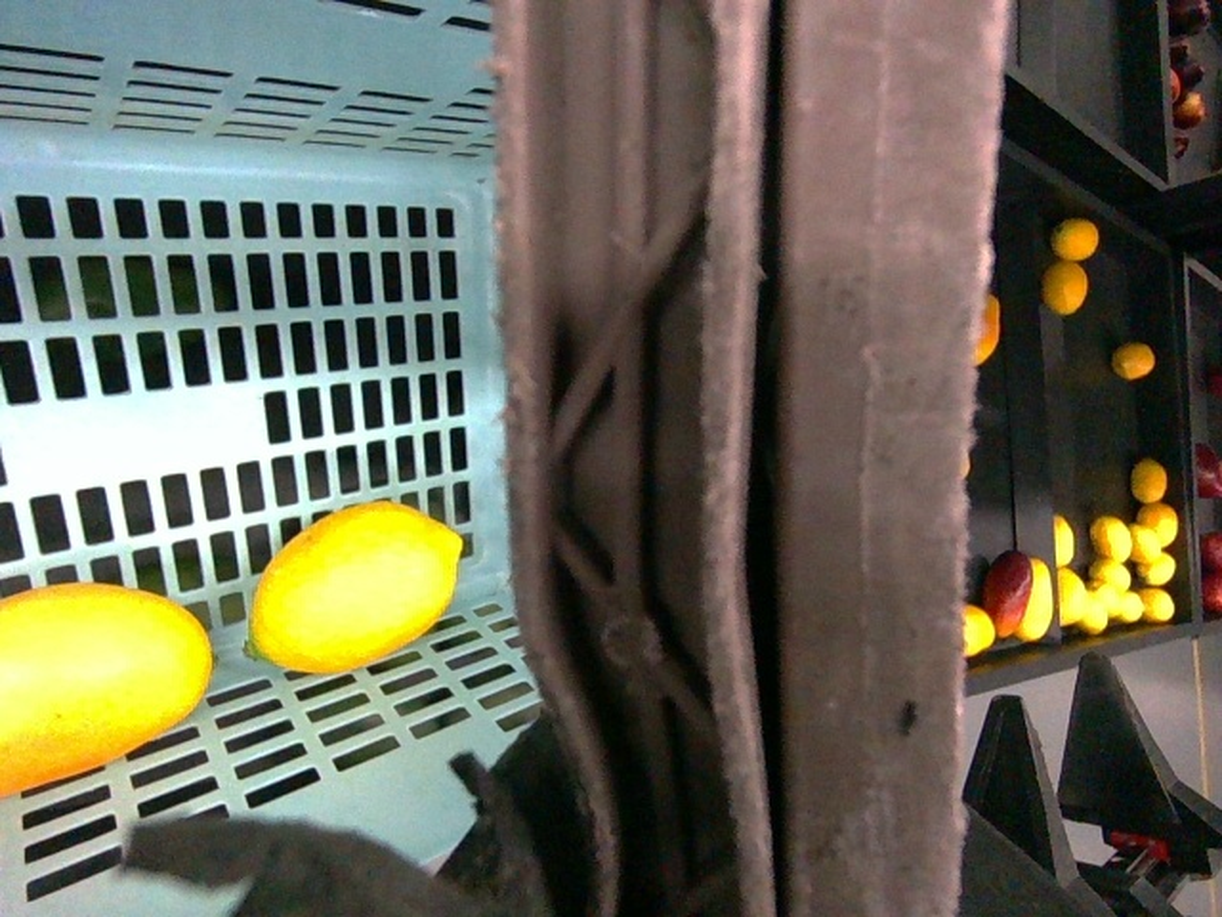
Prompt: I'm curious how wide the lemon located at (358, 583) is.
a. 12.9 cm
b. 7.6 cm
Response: b

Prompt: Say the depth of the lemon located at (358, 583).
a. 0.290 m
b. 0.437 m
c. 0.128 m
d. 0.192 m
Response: a

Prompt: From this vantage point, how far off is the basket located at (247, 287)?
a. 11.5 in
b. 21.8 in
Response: a

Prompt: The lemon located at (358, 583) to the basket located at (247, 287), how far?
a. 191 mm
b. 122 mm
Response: b

